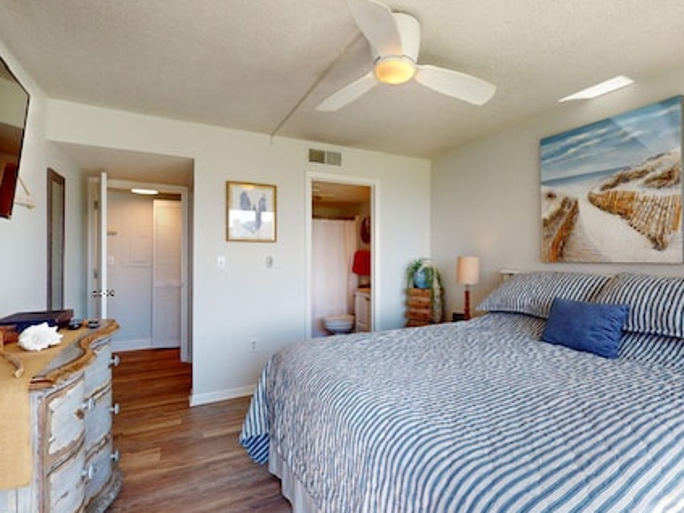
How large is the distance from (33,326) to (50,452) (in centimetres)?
58

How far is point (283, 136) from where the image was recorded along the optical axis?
12.4 feet

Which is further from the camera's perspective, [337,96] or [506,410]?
[337,96]

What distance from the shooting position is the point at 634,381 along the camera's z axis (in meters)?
1.44

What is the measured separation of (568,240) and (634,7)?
154 centimetres

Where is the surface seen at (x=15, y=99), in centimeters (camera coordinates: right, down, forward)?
(-143, -70, 202)

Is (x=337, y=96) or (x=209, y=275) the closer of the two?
(x=337, y=96)

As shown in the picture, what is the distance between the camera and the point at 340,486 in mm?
1387

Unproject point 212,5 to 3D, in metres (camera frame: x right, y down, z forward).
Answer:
(-0.56, -1.12, 1.88)

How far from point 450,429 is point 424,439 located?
90 mm

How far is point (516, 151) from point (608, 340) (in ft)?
6.20

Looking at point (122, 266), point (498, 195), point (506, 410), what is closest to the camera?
point (506, 410)

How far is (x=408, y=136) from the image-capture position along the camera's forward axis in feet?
11.8

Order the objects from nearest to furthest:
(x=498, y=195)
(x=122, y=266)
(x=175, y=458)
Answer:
(x=175, y=458), (x=498, y=195), (x=122, y=266)

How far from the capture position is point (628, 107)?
2309 millimetres

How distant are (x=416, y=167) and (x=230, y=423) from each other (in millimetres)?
3040

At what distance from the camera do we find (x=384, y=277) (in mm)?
4187

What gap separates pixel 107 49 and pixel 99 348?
159 centimetres

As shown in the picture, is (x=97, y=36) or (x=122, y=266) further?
(x=122, y=266)

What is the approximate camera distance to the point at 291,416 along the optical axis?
74.6 inches

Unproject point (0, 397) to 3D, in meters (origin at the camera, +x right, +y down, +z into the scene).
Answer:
(-0.88, 0.37, 1.19)

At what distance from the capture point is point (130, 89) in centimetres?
291

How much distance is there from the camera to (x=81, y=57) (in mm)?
2478
